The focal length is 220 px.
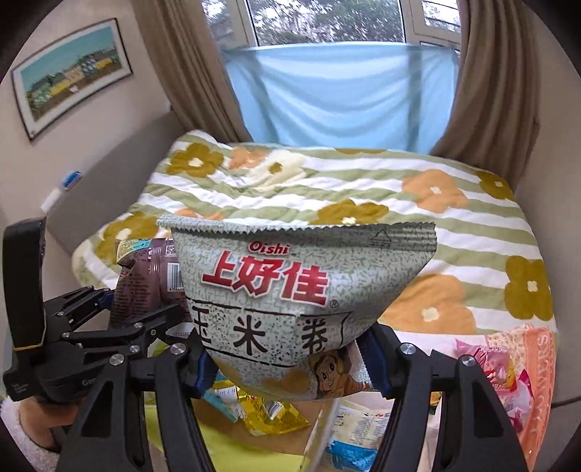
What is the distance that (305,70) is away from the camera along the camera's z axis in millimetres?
963

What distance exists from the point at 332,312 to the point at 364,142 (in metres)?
1.394

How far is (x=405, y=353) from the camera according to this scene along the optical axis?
71mm

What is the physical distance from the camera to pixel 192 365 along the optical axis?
7.0cm

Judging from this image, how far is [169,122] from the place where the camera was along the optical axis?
1.109 meters

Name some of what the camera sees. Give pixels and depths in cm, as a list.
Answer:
- pale green Oishi corn-roll bag (291, 291): 6.8 cm
- brown bag (145, 280): 15.6 cm

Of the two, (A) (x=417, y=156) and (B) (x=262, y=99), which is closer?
(A) (x=417, y=156)

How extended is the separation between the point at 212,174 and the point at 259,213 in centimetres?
37.5

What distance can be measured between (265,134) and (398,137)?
867 millimetres

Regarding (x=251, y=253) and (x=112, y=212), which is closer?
(x=251, y=253)

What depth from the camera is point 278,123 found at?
1295mm

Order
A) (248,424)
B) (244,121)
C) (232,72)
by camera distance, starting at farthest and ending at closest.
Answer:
(244,121) > (232,72) > (248,424)

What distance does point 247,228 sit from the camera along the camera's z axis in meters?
0.077

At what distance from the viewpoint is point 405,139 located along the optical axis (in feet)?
3.621

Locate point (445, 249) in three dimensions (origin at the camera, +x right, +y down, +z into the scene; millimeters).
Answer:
(476, 6, 565)

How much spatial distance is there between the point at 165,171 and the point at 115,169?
12.24 inches

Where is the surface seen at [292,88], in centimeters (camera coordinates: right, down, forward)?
(1.1, -93.7, 107.4)

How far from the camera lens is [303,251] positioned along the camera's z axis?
0.075m
